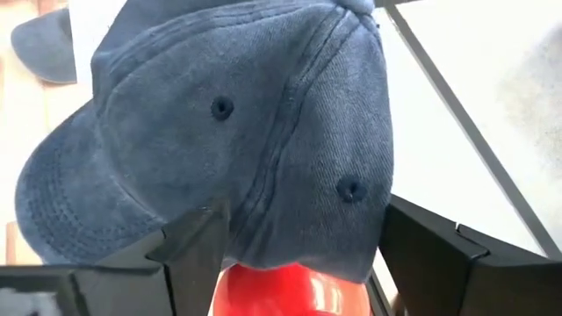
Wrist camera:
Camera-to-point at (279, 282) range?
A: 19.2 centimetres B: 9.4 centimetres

A

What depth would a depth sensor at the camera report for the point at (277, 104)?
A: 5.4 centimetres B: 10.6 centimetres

B

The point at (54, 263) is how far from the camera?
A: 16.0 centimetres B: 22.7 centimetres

A

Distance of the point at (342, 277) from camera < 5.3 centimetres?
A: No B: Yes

A

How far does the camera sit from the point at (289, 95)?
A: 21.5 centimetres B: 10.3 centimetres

B

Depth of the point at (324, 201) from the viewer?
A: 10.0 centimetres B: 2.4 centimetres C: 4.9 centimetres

A

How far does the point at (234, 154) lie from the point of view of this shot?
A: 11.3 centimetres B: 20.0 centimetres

A

